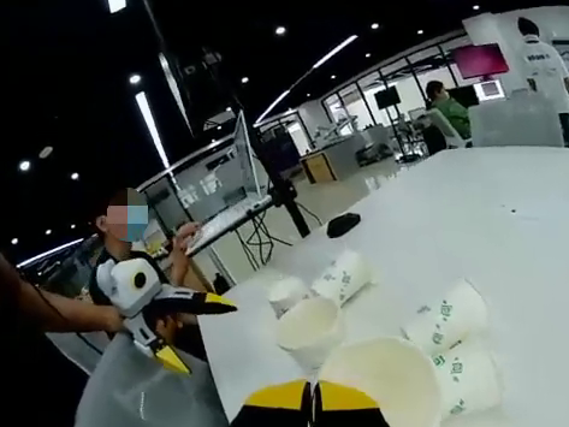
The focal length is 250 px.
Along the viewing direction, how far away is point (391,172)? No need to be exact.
approx. 401 cm

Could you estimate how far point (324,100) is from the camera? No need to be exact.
approx. 567 cm

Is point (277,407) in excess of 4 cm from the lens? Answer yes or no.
yes

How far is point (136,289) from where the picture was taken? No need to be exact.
approx. 30 cm

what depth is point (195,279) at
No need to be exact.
approx. 189 cm

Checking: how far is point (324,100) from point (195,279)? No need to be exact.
approx. 525 cm

